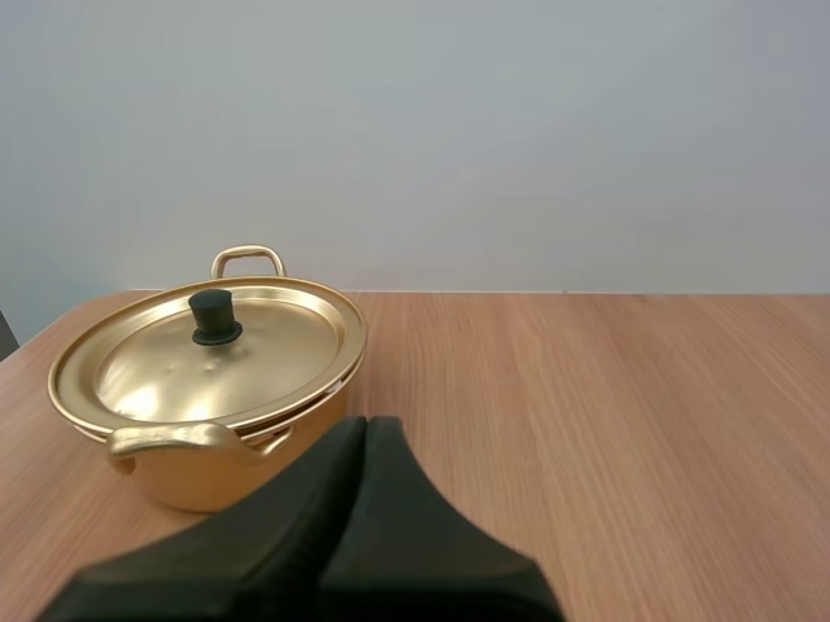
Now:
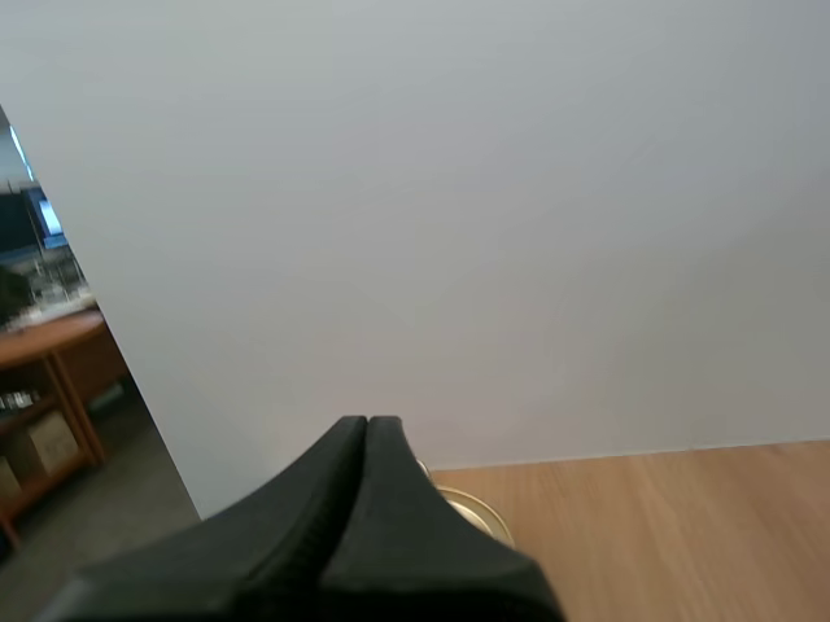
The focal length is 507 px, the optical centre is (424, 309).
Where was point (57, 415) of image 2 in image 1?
out of view
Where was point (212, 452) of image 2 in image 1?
[23, 252]
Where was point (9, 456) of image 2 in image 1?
out of view
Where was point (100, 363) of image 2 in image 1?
out of view
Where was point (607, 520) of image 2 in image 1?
[472, 344]
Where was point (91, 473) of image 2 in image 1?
out of view
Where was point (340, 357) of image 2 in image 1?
[193, 140]
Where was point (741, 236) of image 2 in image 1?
[658, 54]
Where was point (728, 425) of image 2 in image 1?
[604, 272]
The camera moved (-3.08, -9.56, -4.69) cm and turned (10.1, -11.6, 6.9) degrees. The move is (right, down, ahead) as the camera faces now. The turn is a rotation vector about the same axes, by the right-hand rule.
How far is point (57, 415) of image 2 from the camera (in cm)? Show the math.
In image 1: out of view, so can't triangulate
Depth by eye ≈ 226.2 cm
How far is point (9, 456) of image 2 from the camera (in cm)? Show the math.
In image 1: out of view, so can't triangulate
Depth by eye ≈ 208.6 cm
